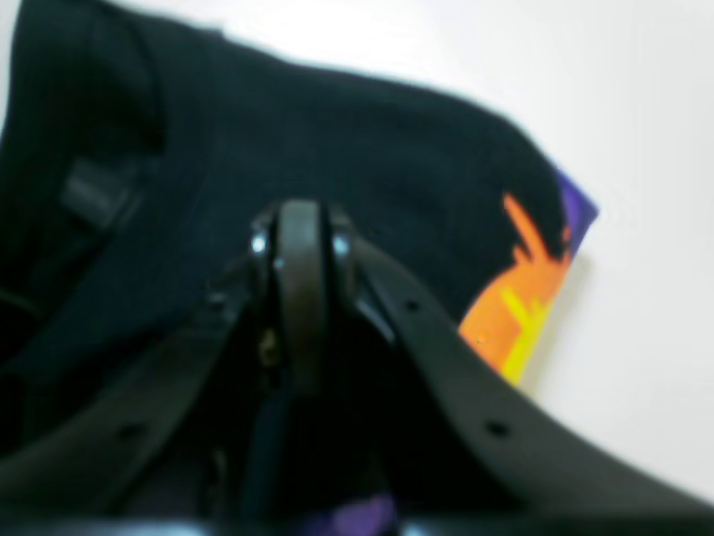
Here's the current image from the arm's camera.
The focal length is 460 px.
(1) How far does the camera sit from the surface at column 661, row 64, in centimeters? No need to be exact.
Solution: The surface at column 661, row 64 has a depth from the camera of 25 cm.
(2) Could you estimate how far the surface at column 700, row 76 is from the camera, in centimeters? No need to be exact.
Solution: Measured from the camera, the surface at column 700, row 76 is 25 cm away.
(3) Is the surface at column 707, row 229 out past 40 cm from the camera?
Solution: Nope
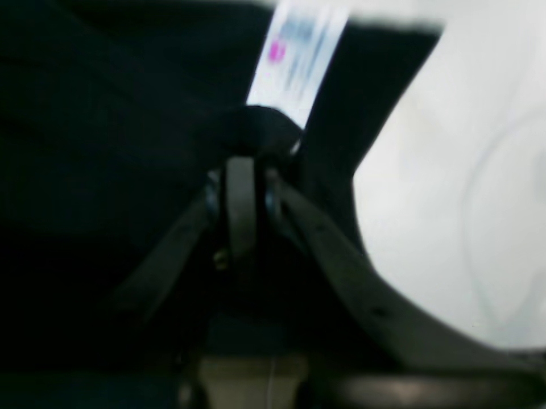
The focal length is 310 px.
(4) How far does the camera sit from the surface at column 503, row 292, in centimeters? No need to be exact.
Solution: The surface at column 503, row 292 has a depth from the camera of 24 cm.
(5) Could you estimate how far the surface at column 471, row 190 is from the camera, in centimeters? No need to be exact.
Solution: Measured from the camera, the surface at column 471, row 190 is 23 cm away.
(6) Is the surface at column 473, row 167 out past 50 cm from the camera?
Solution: Nope
